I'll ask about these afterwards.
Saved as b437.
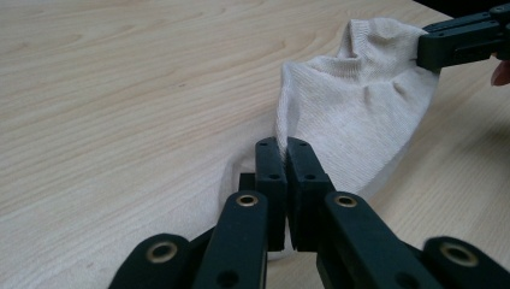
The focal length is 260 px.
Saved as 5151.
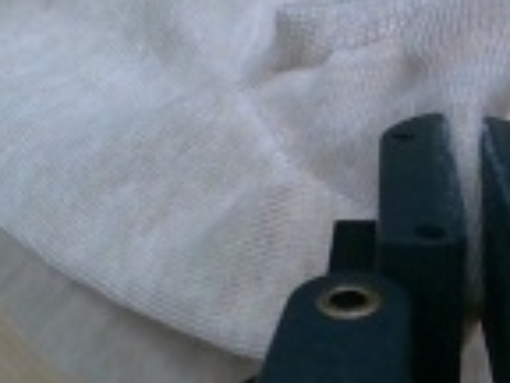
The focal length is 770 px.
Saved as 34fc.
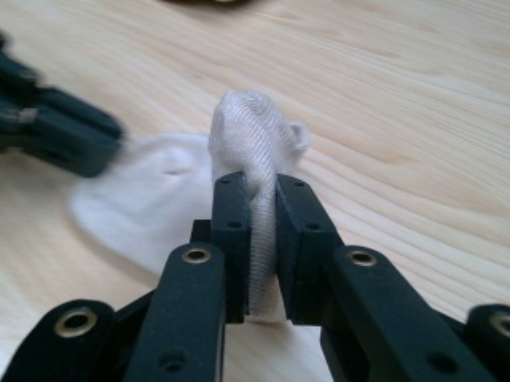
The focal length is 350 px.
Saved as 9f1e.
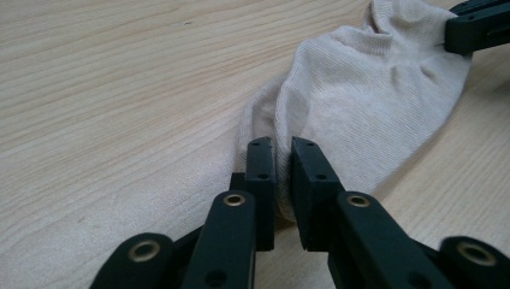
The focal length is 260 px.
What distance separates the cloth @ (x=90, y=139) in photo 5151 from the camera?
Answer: 12.8 centimeters
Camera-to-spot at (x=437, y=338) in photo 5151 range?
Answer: 7.5 centimeters
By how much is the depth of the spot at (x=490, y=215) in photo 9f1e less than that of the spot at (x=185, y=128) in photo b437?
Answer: 6.3 centimeters
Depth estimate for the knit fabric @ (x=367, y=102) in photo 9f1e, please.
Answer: 14.8 centimeters
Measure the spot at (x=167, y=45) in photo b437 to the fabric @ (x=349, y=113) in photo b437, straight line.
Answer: 19.9 centimeters
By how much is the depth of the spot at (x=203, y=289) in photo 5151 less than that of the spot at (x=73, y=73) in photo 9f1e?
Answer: 4.5 centimeters
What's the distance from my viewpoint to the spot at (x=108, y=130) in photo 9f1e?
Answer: 13.1 centimeters
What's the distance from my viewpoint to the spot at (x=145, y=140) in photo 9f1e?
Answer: 13.0 centimeters
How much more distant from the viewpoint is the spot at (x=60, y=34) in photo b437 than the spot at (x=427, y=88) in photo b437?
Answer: 7.7 centimeters
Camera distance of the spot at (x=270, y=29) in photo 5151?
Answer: 13.8 centimeters
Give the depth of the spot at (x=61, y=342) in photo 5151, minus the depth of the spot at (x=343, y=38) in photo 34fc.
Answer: -10.3 centimeters
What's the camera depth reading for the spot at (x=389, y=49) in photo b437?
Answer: 17.6 centimeters
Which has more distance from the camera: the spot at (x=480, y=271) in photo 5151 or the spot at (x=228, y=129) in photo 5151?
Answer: The spot at (x=228, y=129) in photo 5151
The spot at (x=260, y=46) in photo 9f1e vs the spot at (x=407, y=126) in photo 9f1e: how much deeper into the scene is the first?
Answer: 4.2 centimeters
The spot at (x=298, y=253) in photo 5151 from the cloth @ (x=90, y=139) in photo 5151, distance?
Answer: 4.4 centimeters
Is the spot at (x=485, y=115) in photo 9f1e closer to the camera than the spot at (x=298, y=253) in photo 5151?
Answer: Nope
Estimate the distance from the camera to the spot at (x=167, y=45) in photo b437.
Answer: 26.1 centimeters
